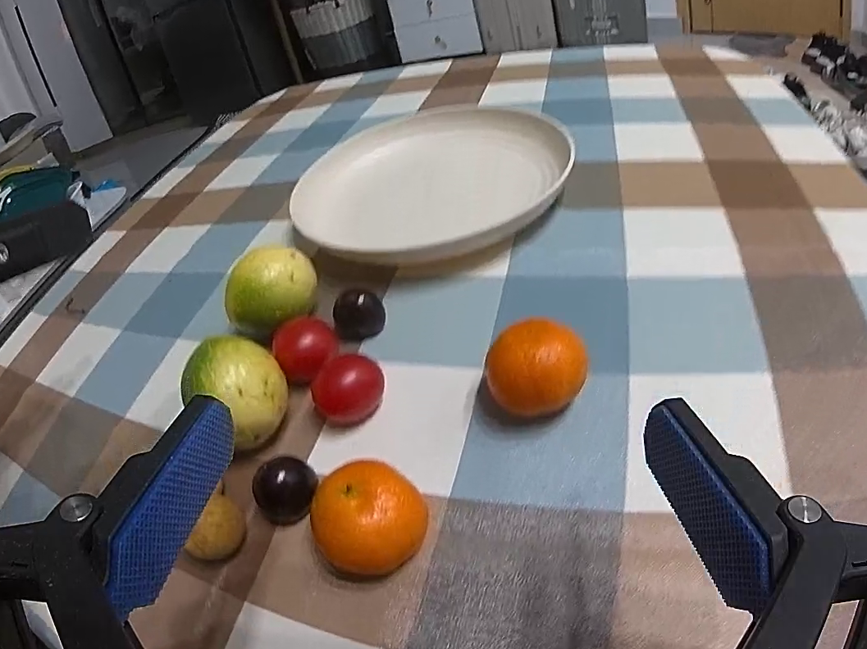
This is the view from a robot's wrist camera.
From the image, the width of the red tomato at (348,385) is estimated at 32 mm.
The distance from the camera to the larger orange at (366,515) is 150 mm.
